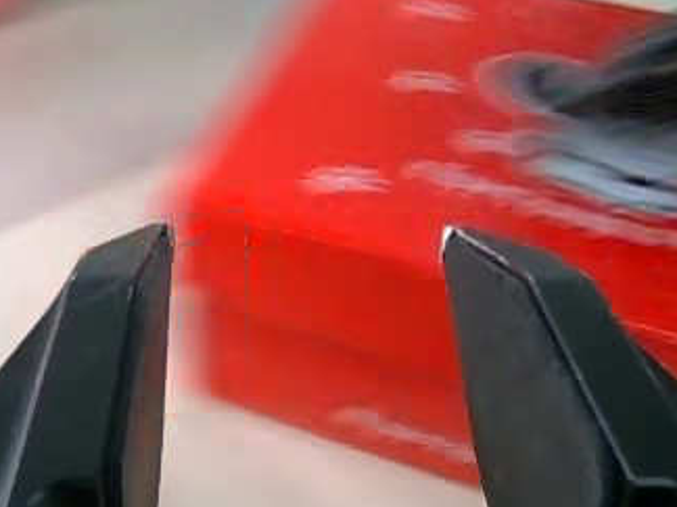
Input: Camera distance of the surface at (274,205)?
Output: approximately 17.4 cm
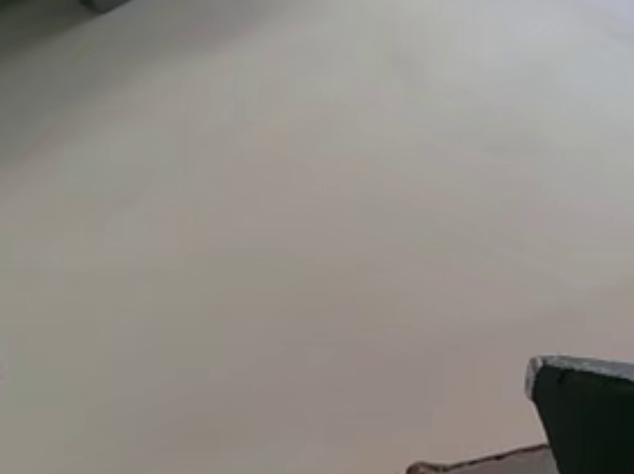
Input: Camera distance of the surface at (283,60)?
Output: approximately 33.2 cm
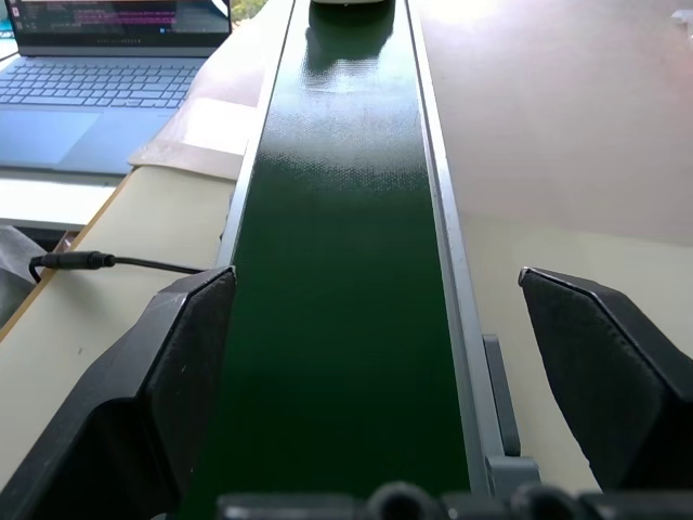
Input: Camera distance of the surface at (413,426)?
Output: approximately 12.3 cm
